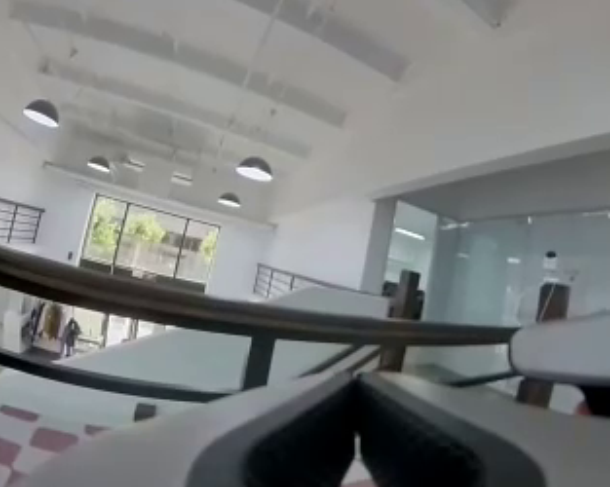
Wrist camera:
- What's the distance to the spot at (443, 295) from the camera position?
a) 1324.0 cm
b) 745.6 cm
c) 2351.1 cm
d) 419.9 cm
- d) 419.9 cm
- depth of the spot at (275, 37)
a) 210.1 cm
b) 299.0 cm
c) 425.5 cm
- b) 299.0 cm
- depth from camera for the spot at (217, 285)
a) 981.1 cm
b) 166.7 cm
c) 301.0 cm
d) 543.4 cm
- d) 543.4 cm
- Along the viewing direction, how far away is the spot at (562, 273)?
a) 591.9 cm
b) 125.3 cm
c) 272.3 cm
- c) 272.3 cm
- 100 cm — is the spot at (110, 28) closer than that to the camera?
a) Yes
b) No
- b) No
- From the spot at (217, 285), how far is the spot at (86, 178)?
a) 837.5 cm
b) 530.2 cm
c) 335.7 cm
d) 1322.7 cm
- c) 335.7 cm
